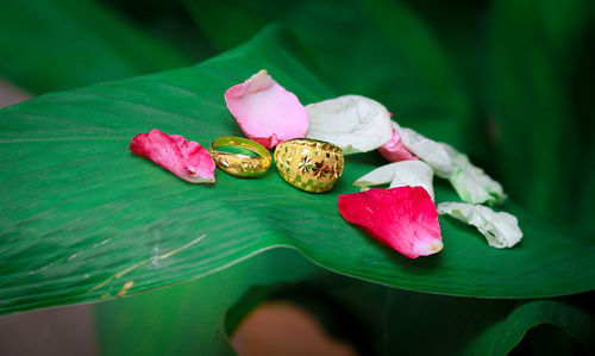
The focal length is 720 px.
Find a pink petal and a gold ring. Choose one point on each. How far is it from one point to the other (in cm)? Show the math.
Pink petal: at (396, 218), depth ≈ 20.6 cm
Gold ring: at (309, 163), depth ≈ 21.2 cm
Difference in the image plane ≈ 2.9 cm
Depth difference = 21.2 − 20.6 = 0.6 cm
Total distance = √(difference in the image plane² + depth difference²) = √(2.9² + 0.6²) = 3.0 cm
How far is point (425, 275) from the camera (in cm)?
20.8
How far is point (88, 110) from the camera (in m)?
0.224
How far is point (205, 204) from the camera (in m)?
0.193
